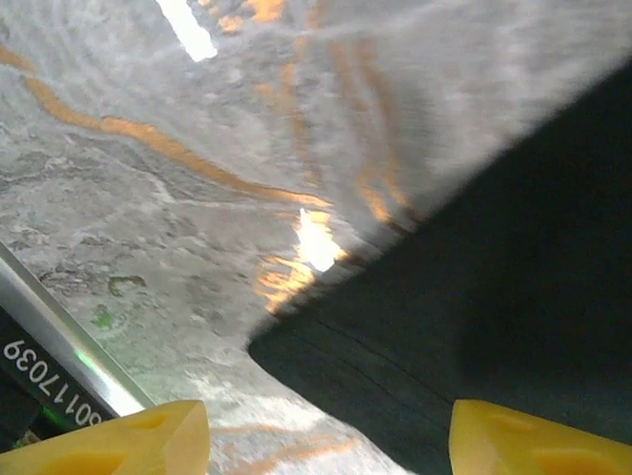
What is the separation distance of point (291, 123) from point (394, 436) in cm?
8.2

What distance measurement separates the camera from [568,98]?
0.071 meters

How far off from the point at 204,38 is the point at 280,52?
0.012m

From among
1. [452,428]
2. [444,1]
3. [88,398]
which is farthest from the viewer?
[88,398]

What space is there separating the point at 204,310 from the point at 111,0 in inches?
2.35

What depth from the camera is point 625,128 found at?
2.82 inches

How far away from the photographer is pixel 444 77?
7.2 centimetres

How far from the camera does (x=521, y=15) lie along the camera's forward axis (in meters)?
0.066

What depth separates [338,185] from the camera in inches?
3.26

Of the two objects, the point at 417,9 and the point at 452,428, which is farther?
the point at 452,428

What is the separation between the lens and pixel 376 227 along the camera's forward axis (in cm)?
8.6

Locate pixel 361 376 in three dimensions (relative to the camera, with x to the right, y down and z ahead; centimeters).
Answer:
(1.0, 3.2, 10.7)

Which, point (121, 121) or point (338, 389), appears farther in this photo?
point (338, 389)

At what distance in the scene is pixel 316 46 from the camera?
0.071 meters

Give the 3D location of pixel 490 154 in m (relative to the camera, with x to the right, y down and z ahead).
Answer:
(0.028, -0.013, 0.077)

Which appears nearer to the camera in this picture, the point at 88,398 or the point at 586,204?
the point at 586,204

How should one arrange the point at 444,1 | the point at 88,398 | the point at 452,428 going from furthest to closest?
the point at 88,398
the point at 452,428
the point at 444,1

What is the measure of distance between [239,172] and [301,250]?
19 mm

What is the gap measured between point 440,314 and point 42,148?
0.081 meters

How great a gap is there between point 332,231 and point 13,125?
60mm

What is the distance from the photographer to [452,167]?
0.257 ft

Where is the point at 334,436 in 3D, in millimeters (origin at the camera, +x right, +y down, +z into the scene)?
(5, 51, 119)

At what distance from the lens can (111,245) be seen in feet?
0.314
